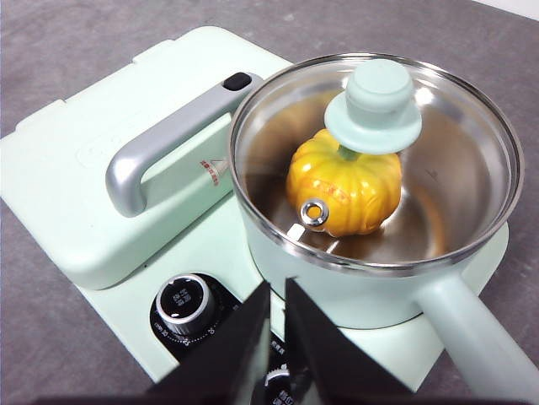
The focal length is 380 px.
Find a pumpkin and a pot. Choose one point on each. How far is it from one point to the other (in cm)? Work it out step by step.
Pumpkin: at (358, 185), depth ≈ 24.5 cm
Pot: at (396, 273), depth ≈ 17.2 cm
Gap in the image plane ≈ 4.3 cm
Depth gap = 24.5 - 17.2 = 7.3 cm
Total distance = √(gap in the image plane² + depth gap²) = √(4.3² + 7.3²) = 8.5 cm
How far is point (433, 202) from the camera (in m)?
0.266
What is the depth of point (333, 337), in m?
0.085
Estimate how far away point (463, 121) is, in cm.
22.9
